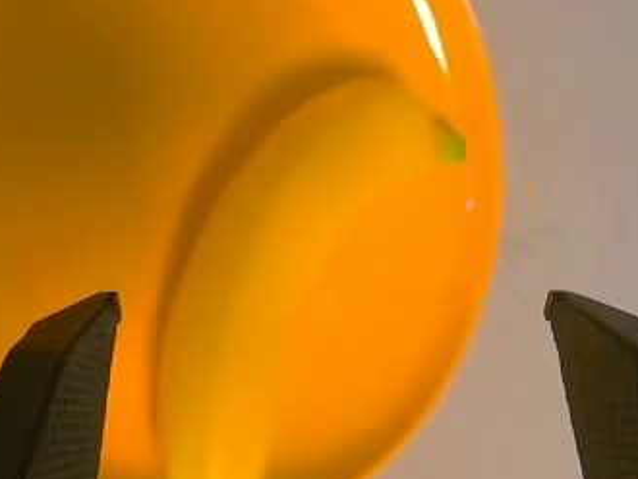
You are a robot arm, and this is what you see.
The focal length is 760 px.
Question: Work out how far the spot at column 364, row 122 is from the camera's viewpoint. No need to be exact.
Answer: approx. 0.22m

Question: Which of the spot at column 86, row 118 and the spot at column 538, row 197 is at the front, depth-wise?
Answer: the spot at column 86, row 118

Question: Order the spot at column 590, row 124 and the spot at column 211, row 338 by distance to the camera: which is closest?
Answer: the spot at column 211, row 338

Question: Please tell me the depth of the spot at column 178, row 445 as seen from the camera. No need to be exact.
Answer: approx. 0.19m

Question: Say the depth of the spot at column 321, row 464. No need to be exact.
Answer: approx. 0.23m

